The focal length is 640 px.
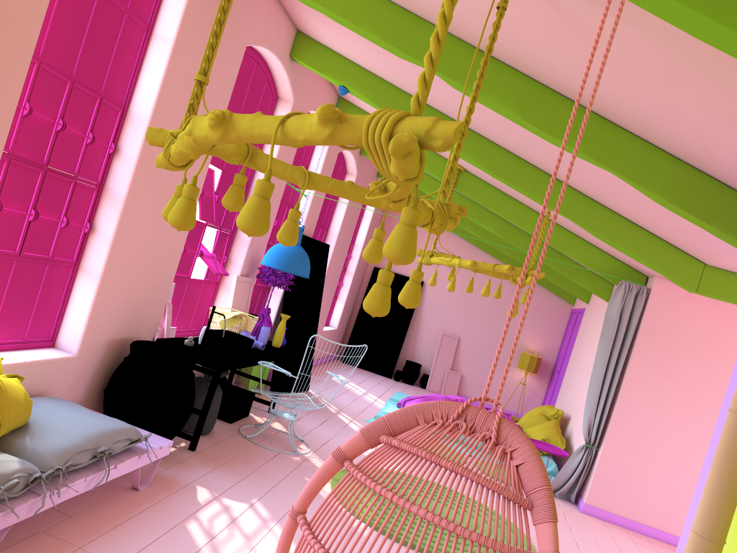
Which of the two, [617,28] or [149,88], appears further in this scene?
[149,88]

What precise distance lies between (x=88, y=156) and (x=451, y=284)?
446 centimetres

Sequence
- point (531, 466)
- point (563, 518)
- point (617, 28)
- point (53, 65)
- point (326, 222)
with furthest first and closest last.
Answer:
point (326, 222) > point (563, 518) > point (53, 65) > point (617, 28) > point (531, 466)

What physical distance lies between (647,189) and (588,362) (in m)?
6.41

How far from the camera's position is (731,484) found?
8.22 ft

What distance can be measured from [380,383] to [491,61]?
29.5 feet

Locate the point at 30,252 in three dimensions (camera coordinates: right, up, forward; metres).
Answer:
(-2.19, 0.20, 4.15)

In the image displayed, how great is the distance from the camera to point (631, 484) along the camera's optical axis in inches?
294

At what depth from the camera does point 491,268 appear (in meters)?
7.28

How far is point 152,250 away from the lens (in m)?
5.18

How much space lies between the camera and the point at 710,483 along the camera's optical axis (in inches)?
101

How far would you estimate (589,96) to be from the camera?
396 cm

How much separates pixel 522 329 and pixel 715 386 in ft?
20.7

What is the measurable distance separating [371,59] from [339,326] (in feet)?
26.0

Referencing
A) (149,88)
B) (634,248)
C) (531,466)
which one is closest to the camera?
(531,466)

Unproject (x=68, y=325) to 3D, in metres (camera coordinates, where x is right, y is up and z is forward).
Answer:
(-2.18, -0.31, 4.65)

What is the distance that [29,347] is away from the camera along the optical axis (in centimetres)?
439

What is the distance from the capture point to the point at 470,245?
547 inches

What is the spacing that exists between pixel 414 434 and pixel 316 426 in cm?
605

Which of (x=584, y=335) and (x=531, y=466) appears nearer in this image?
(x=531, y=466)

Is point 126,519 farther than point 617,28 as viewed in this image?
Yes

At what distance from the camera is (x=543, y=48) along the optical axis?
12.2ft

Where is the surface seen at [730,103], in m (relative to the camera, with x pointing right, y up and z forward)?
(1.75, 0.87, 3.08)
